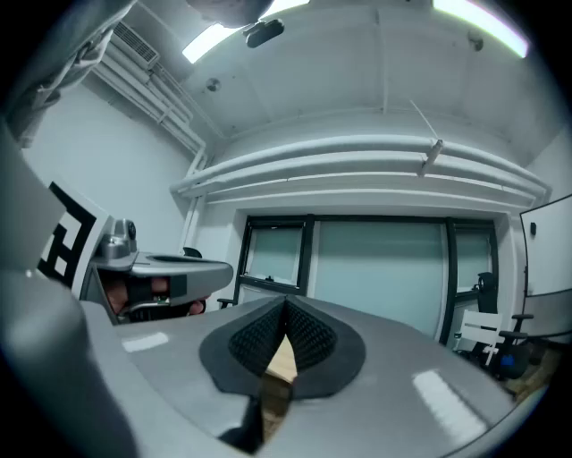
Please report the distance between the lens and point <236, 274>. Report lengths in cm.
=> 167.1 cm
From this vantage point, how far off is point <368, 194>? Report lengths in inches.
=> 43.9 in
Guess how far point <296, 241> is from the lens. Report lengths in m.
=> 1.614 m
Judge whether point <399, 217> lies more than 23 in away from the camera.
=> yes
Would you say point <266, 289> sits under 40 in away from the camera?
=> no
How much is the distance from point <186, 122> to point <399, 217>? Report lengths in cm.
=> 305.2 cm
